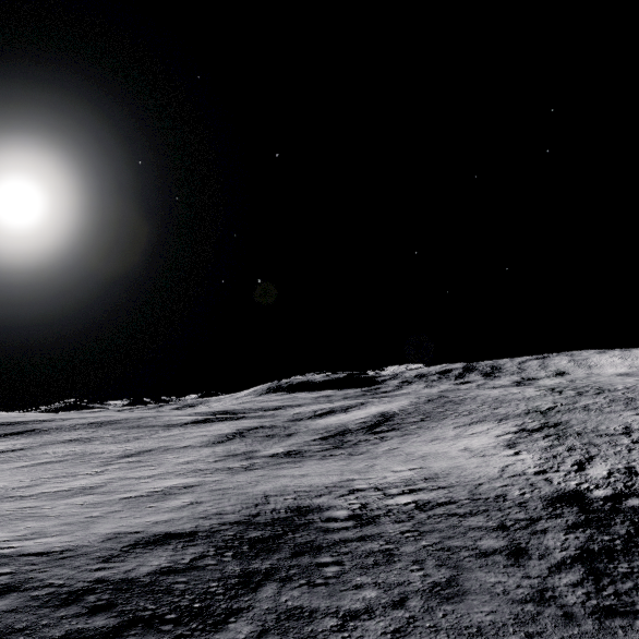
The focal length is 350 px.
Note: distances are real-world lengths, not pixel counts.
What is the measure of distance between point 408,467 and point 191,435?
32231 millimetres

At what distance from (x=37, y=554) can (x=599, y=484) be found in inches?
959

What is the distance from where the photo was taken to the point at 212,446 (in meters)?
37.1

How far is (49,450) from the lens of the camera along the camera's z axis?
42025 millimetres

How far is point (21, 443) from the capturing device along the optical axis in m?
50.6

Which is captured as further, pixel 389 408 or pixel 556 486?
pixel 389 408

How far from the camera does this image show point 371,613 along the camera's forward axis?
29.5ft

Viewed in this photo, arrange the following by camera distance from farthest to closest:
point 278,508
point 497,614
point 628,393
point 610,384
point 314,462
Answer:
point 610,384, point 628,393, point 314,462, point 278,508, point 497,614

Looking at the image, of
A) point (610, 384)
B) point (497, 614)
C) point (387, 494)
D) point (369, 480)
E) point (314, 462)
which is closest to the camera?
point (497, 614)

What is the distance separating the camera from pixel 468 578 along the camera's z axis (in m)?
10.4

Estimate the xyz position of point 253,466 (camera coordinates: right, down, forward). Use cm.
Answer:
(-487, 1110, 2634)

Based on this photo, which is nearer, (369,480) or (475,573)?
(475,573)

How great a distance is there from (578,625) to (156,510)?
54.1 ft

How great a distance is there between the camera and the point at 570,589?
9.74 meters

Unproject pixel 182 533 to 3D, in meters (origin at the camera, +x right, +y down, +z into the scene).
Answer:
(-5.38, 8.56, 14.05)

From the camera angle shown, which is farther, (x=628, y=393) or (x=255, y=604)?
(x=628, y=393)

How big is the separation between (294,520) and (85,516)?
9.47 metres

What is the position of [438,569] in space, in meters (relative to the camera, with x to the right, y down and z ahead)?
(3.83, 8.03, 11.00)

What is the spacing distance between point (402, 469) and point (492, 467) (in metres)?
5.69

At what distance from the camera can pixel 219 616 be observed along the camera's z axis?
8.93 meters

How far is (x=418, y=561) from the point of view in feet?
37.9

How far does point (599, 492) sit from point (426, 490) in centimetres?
810

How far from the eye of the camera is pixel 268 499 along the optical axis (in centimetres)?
1818
